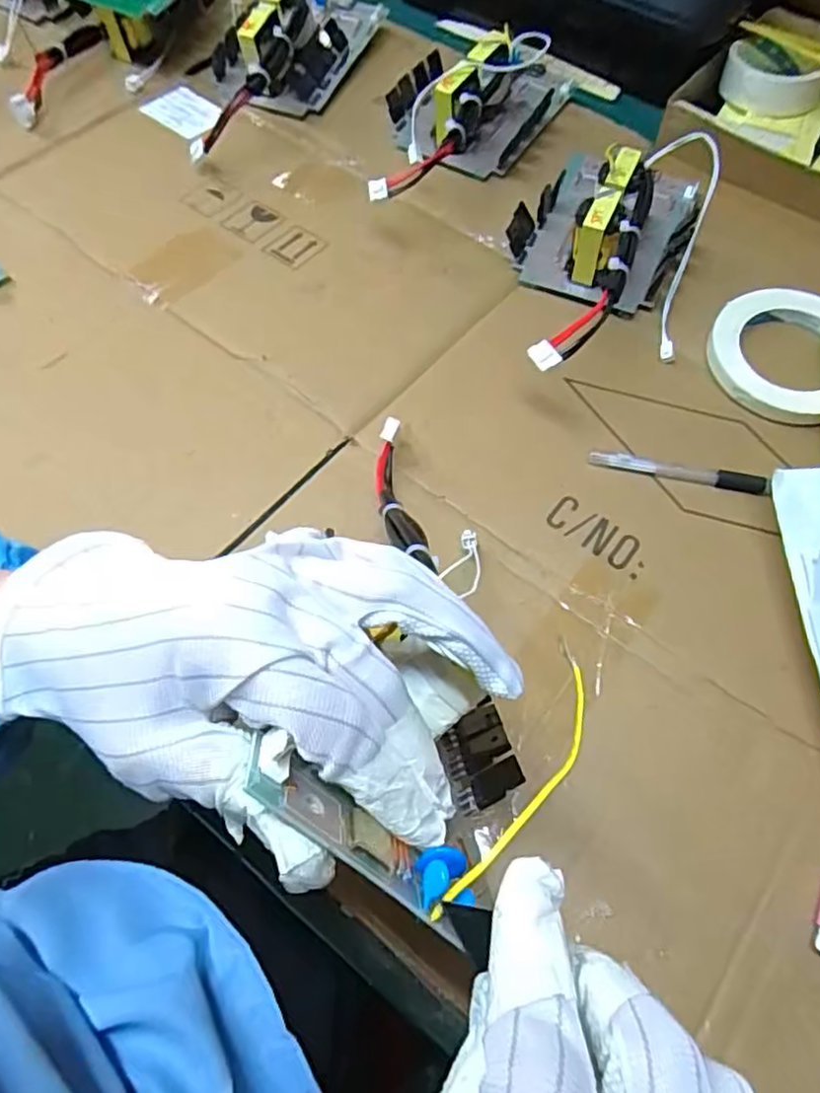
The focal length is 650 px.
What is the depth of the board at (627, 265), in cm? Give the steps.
Edges: (670, 141), (670, 362)
Real size ~ 16.7 cm
Size in the image = 362 - 141 = 221 px
Distance from the camera = focal length * real size / size in the image = 650 * 16.7 / 221 = 49.1 cm
